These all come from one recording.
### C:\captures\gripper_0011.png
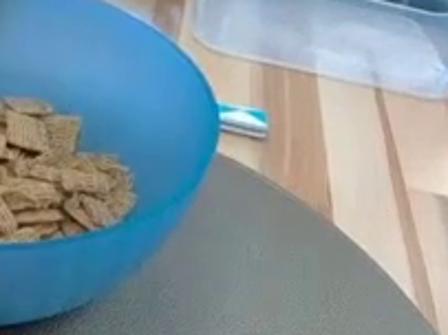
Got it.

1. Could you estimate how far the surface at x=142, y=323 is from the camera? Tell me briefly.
0.267 metres.
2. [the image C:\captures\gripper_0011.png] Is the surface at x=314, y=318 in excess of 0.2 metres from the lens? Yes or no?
yes
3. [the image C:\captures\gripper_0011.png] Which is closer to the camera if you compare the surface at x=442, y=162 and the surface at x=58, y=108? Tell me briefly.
That would be the surface at x=58, y=108.
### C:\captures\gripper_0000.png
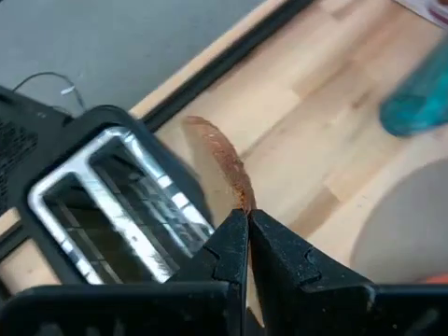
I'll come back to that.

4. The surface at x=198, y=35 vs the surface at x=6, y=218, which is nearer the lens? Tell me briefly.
The surface at x=6, y=218.
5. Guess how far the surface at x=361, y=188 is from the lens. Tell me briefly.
Roughly 0.379 metres.
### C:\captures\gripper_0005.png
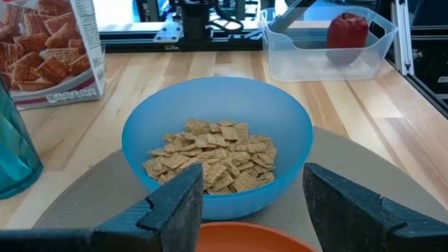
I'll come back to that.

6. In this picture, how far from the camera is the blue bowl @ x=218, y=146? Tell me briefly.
Close to 0.281 metres.
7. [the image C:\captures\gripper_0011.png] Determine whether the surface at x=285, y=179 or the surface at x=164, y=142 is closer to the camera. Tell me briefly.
The surface at x=164, y=142 is the nearer one.
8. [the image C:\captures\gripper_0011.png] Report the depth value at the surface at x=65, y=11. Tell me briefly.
0.324 metres.
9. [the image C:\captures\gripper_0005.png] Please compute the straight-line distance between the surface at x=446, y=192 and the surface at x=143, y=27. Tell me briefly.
0.620 metres or so.
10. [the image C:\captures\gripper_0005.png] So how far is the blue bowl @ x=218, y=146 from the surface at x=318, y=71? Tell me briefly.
Best guess: 0.246 metres.
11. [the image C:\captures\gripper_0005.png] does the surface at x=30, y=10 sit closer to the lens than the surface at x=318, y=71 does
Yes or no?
yes
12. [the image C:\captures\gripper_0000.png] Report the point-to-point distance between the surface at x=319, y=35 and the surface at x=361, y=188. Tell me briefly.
Roughly 0.215 metres.
